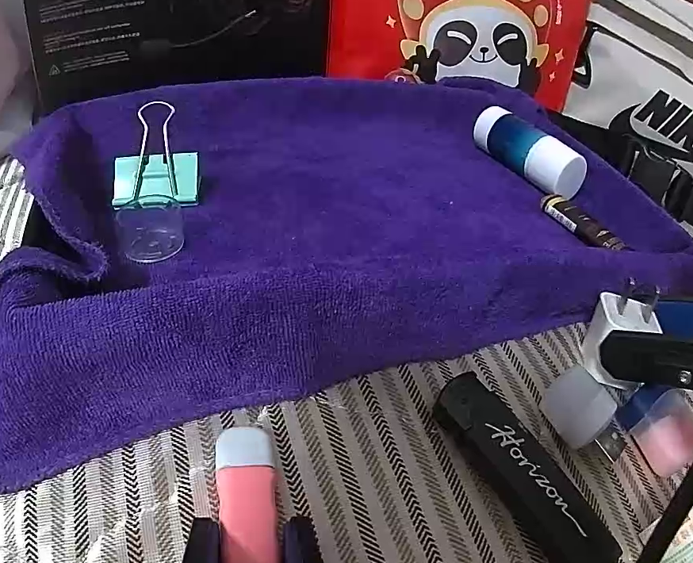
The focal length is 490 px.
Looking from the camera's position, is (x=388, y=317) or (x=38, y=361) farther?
(x=388, y=317)

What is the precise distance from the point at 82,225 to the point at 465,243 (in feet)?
0.558

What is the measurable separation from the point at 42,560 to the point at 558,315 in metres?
0.206

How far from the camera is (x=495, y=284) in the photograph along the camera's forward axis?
16.2cm

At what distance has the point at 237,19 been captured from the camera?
305mm

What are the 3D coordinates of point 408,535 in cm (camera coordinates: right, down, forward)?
(2.0, 6.8, 12.1)

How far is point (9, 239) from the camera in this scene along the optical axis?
0.206m

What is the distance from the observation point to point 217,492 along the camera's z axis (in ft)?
0.398

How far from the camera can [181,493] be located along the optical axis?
0.119 metres

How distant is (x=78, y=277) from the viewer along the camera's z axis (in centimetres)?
14.2

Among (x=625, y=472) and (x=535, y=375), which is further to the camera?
(x=535, y=375)

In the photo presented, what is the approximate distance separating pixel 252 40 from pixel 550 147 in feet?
0.690

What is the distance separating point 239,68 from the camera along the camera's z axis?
0.329 m

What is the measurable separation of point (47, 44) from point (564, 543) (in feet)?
1.242

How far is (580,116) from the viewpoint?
1.388 feet

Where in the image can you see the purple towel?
[335, 255]

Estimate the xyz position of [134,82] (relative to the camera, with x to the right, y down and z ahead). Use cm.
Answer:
(-13.8, -15.1, 30.4)
